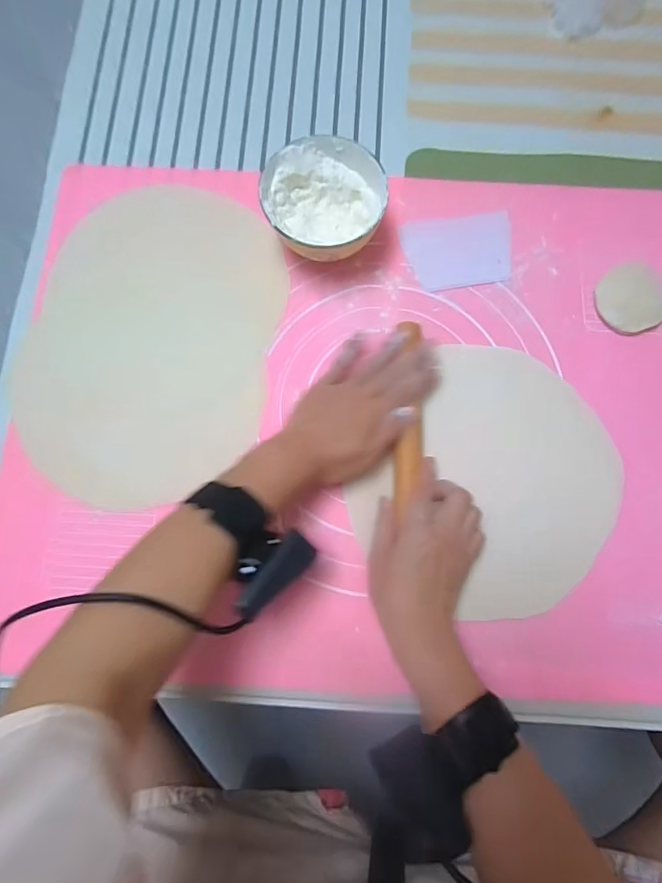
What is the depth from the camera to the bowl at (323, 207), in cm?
45.7
